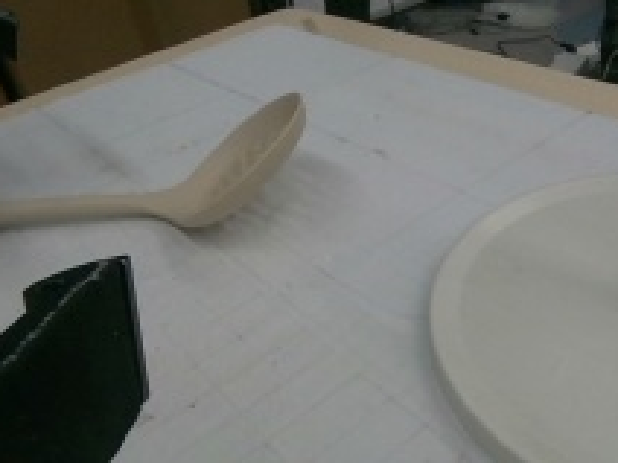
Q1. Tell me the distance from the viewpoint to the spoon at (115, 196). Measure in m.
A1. 0.420

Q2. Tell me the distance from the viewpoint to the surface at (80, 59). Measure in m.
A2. 1.878

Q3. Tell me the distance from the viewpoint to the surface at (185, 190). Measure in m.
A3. 0.413

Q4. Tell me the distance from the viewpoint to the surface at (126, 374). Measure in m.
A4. 0.091

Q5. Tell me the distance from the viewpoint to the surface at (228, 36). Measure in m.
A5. 0.736

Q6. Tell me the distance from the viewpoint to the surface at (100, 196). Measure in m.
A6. 0.422

